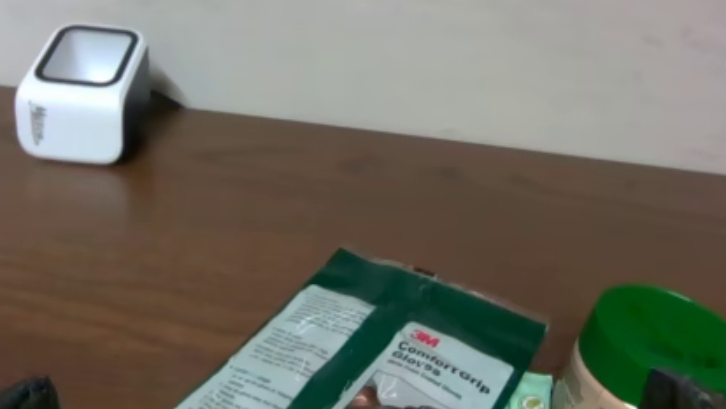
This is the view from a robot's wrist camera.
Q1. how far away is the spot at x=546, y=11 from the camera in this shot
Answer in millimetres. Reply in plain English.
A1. The depth of the spot at x=546, y=11 is 559 mm.

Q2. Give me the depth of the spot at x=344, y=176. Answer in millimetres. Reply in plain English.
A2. Along the camera's viewing axis, the spot at x=344, y=176 is 522 mm out.

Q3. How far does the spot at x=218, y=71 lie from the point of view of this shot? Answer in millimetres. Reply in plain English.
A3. From the viewpoint of this photo, the spot at x=218, y=71 is 597 mm away.

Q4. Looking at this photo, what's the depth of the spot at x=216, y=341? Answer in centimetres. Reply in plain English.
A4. From the viewpoint of this photo, the spot at x=216, y=341 is 32.5 cm away.

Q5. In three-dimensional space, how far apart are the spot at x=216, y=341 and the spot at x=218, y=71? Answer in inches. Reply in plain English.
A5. From the spot at x=216, y=341 to the spot at x=218, y=71 it is 14.0 in.

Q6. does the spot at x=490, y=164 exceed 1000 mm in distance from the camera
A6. No.

